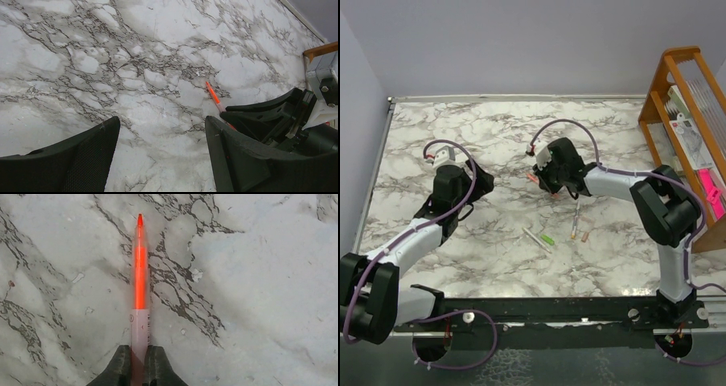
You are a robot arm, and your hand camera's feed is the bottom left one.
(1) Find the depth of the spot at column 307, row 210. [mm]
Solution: 157 mm
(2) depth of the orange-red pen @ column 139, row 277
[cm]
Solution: 14.8 cm
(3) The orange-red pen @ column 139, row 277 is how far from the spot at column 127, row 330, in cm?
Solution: 2.7 cm
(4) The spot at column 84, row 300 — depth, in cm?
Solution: 15.0 cm
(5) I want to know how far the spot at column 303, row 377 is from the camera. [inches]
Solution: 6.1 in
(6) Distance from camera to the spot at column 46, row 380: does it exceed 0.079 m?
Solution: yes
